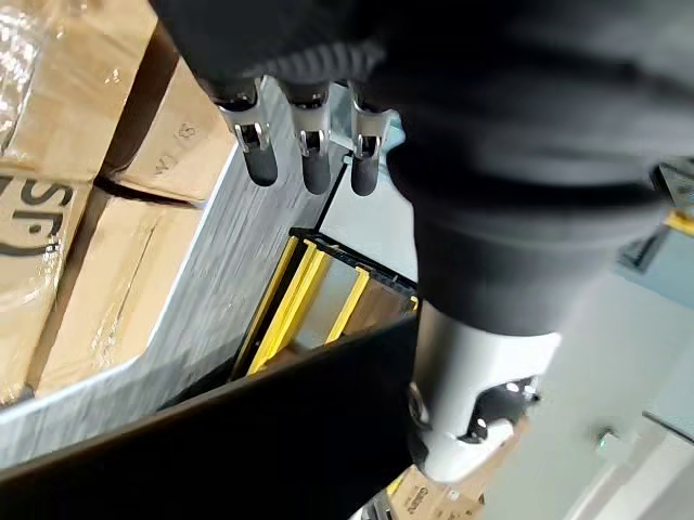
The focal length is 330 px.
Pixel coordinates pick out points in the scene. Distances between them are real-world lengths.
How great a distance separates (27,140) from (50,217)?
0.253 feet

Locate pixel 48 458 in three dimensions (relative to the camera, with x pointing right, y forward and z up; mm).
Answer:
(-88, 91, -54)

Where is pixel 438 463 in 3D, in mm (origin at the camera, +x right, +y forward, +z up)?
(25, 98, -58)

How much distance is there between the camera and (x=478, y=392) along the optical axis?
0.08 metres

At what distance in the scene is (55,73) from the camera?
0.25 metres

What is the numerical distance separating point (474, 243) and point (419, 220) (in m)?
0.01

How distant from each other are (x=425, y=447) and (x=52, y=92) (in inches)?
14.14

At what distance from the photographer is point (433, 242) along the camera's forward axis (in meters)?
0.07

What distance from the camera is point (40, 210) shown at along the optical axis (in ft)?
0.96

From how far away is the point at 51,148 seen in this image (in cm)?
27.2

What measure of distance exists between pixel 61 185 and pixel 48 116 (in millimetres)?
64

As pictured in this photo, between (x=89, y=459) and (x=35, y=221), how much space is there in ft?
1.01

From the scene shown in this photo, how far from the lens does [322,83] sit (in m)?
0.11

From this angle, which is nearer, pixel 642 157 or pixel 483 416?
pixel 642 157

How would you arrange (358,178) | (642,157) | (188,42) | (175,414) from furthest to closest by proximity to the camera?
(358,178) → (175,414) → (188,42) → (642,157)

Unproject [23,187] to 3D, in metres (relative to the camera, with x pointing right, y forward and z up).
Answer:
(-0.279, 0.270, 0.069)

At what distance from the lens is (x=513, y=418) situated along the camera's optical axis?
0.280 ft

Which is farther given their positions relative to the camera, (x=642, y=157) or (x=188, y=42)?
(x=188, y=42)

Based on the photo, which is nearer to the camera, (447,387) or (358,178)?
(447,387)

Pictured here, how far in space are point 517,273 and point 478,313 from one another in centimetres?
1.3

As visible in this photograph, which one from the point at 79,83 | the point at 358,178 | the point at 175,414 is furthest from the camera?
the point at 79,83

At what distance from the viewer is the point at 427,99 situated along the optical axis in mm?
55

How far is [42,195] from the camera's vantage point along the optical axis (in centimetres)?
28.6
